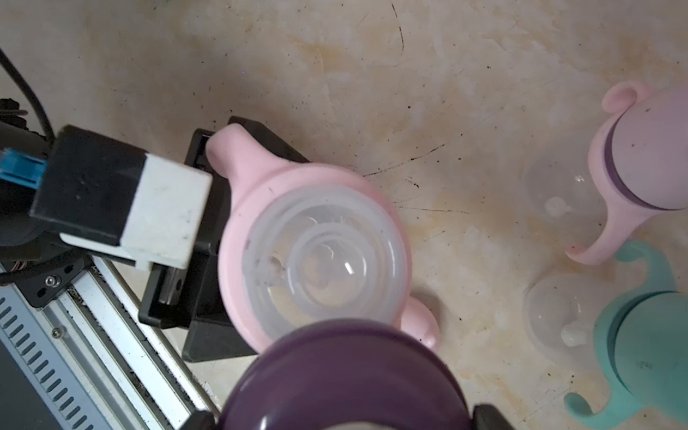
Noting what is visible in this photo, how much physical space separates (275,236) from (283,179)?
0.018 m

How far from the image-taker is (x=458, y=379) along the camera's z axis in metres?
0.358

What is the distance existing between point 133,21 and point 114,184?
1.217ft

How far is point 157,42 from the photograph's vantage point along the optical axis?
1.298 feet

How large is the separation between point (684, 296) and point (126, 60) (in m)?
0.510

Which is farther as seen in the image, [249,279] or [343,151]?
[343,151]

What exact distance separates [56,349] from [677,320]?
0.513 m

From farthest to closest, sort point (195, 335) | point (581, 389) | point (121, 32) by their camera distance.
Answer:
point (121, 32)
point (581, 389)
point (195, 335)

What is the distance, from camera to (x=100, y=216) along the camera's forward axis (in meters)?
0.112

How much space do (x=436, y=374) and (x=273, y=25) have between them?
393 mm

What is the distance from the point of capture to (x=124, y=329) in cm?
36.5

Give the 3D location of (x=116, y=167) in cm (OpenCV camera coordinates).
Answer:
(-7.2, -1.4, 11.5)

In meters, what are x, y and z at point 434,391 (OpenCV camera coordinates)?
(0.020, 0.037, 0.081)

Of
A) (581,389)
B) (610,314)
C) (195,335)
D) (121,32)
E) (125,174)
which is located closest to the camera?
(125,174)

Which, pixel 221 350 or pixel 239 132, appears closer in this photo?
pixel 239 132

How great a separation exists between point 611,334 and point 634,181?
9.1 centimetres

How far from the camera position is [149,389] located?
360 millimetres

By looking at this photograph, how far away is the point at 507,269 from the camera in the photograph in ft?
1.202

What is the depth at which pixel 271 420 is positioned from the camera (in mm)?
75

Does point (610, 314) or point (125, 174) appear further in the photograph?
point (610, 314)

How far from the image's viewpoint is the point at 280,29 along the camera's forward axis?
0.394 metres

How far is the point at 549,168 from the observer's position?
37.4 cm

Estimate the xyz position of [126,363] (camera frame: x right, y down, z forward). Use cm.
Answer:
(-22.5, 14.4, 36.8)
